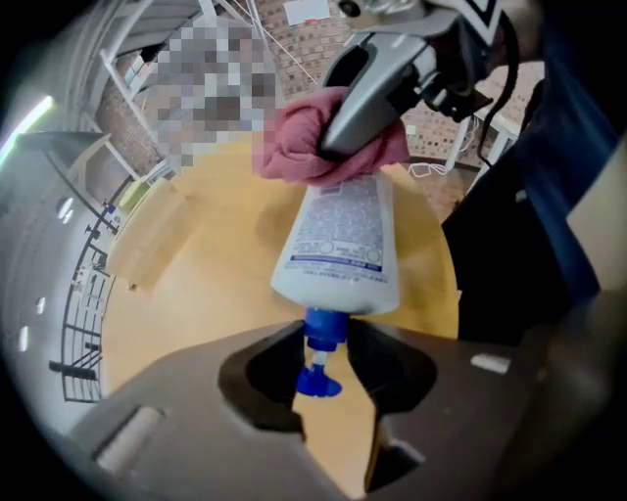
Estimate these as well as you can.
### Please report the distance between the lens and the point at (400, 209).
15.9 centimeters

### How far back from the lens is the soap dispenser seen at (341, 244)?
9.6 centimeters

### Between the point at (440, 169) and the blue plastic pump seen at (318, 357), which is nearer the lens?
The blue plastic pump seen at (318, 357)

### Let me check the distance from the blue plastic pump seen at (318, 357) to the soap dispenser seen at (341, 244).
7.7 centimeters

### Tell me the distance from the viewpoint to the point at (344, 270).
8.7 centimeters

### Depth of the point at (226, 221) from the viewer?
20.4 centimeters

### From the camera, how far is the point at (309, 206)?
12.1 centimeters

